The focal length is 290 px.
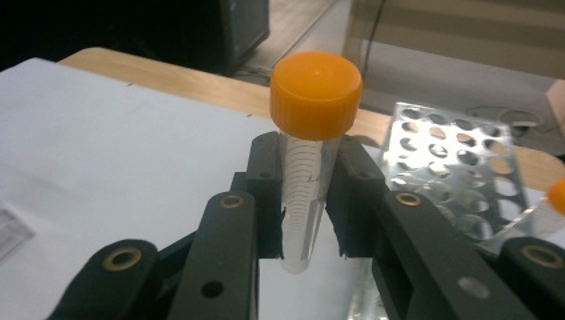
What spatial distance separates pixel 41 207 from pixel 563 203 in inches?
15.76

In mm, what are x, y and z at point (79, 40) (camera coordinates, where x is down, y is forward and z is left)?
(-510, 1228, 867)

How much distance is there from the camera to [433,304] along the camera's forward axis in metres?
0.049

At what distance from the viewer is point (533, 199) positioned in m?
0.302

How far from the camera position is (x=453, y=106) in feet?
5.213

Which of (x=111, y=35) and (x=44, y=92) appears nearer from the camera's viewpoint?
(x=44, y=92)

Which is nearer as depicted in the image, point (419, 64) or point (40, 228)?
point (40, 228)

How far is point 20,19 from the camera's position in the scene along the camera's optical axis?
3.238 ft

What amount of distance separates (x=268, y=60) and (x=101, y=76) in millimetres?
1522

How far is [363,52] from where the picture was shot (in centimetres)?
142.2

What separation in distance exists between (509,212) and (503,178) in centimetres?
3.5

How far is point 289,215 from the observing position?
0.093 metres

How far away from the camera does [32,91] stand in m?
0.415

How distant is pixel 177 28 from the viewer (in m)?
1.293

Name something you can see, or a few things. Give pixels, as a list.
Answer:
- clear tube (303, 200)

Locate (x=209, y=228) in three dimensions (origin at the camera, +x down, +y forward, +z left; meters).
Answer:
(0.015, 0.063, 0.016)

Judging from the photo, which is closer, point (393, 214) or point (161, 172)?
point (393, 214)

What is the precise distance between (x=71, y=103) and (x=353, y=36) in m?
1.280
